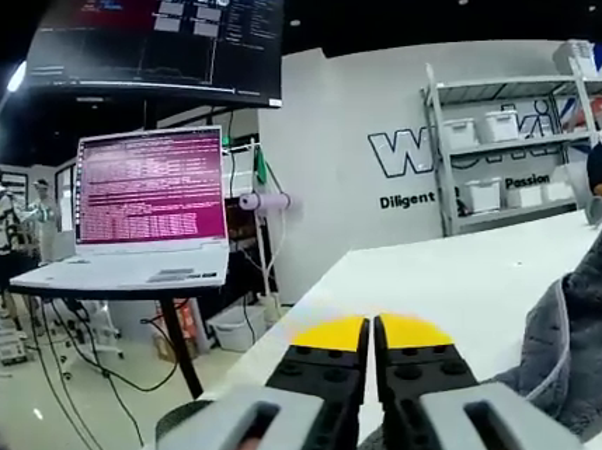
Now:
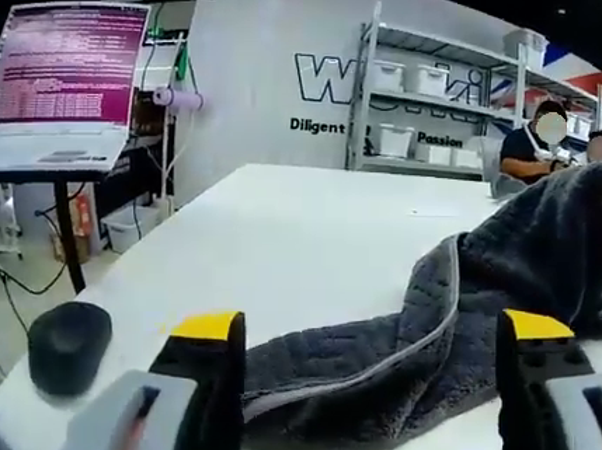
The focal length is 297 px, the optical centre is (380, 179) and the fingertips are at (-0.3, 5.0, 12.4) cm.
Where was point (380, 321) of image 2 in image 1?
[502, 377]
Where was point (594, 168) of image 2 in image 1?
out of view
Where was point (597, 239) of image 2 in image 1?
out of view
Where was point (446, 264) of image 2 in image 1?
[555, 309]
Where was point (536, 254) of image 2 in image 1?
out of view
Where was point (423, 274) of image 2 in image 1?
[535, 324]
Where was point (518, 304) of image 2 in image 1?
out of view
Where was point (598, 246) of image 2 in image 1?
out of view
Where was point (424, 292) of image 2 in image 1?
[539, 340]
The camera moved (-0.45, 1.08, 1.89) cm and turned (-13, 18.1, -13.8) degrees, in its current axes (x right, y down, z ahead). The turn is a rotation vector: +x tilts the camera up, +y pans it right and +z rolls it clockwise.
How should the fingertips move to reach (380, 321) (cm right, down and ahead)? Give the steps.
Same point in image 1: (502, 377)
Lens distortion: too large to triangulate
Depth ~ 22.9 cm
Right of the camera ~ 0.0 cm
Down from the camera ~ 11.9 cm
Offset = (right, down, depth) - fingertips = (0.0, 11.9, 22.9) - (-0.3, 5.0, 12.4) = (0.3, 6.9, 10.5) cm
Between the fingers? no
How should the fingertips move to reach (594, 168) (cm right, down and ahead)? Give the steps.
Same point in image 1: out of view, so can't triangulate
Depth ~ 20.9 cm
Right of the camera ~ 18.7 cm
Down from the camera ~ -0.9 cm
Offset = (right, down, depth) - fingertips = (18.7, -0.9, 20.9) - (-0.3, 5.0, 12.4) = (19.0, -5.9, 8.5) cm
Between the fingers? no
